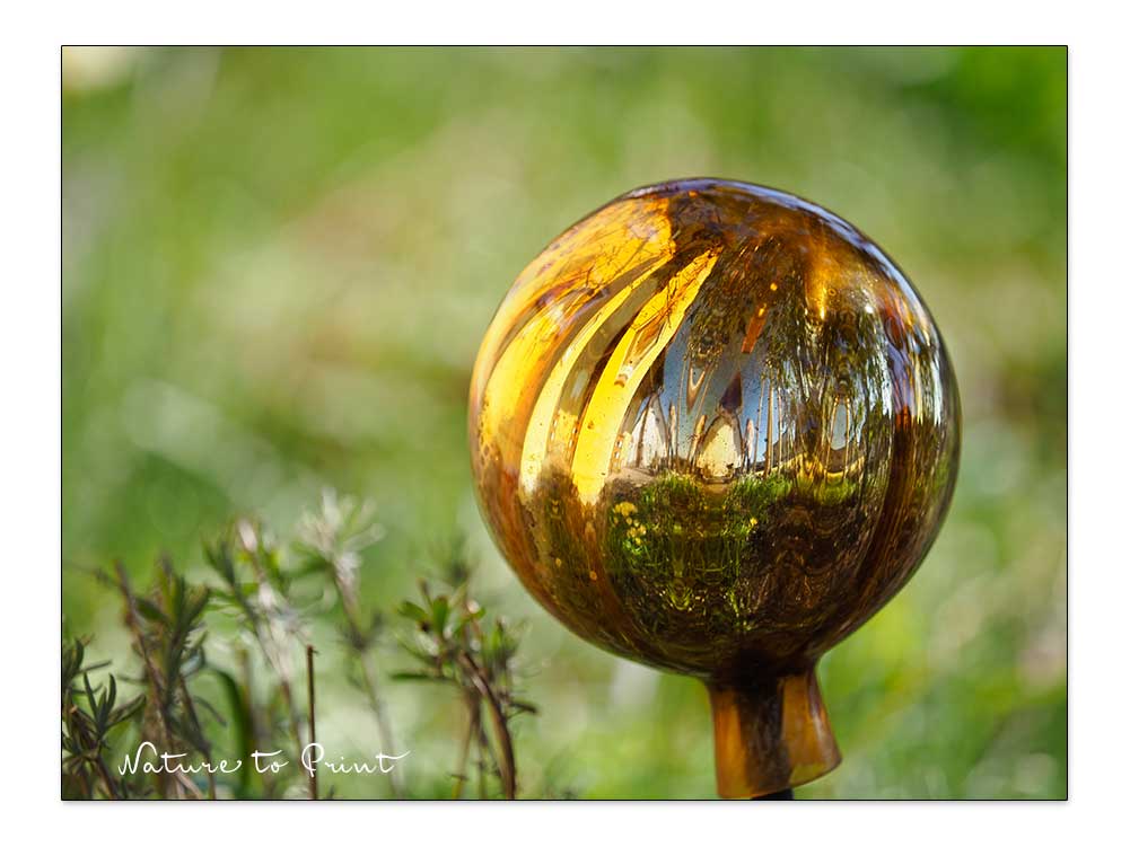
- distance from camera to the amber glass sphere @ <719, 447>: 43.7 centimetres
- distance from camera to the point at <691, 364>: 43.9 centimetres
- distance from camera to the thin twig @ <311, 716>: 53.6 centimetres
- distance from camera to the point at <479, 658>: 53.7 centimetres
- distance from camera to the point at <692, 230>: 45.7 centimetres
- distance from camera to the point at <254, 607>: 56.0 centimetres
